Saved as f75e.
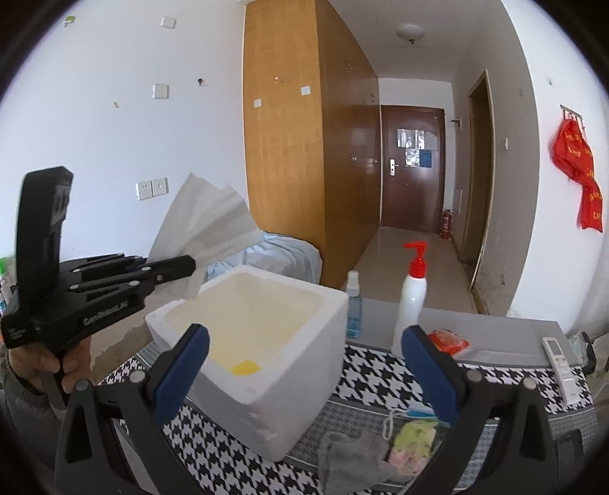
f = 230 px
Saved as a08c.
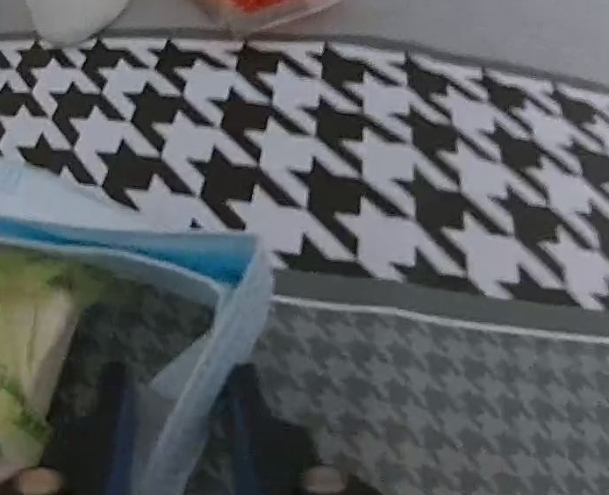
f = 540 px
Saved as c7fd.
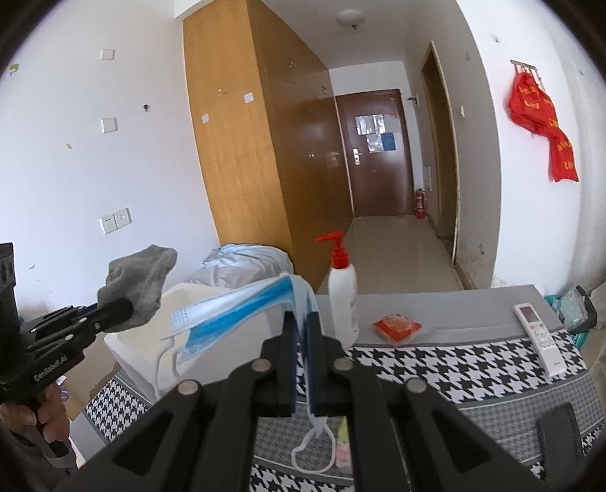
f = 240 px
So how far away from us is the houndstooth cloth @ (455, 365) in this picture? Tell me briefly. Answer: Looks like 28 centimeters.
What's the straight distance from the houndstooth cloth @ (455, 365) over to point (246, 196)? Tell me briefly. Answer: Best guess: 147 centimeters.
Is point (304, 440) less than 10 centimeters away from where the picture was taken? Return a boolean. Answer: false
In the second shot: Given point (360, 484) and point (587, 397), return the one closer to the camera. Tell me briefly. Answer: The closer one is point (360, 484).
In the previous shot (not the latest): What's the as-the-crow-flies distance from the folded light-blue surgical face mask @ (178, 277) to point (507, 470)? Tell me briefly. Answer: Just about 10 centimeters.
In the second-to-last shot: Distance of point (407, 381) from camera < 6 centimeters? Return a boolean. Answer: false
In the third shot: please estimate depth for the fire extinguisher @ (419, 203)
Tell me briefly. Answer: About 329 centimeters from the camera.
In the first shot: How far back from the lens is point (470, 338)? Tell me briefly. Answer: 36 centimeters or so.
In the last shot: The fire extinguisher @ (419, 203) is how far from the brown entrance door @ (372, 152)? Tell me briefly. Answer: Roughly 108 centimeters.
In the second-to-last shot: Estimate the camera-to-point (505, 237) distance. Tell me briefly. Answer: 17 centimeters or so.
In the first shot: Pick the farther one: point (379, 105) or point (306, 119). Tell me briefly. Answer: That's point (379, 105).
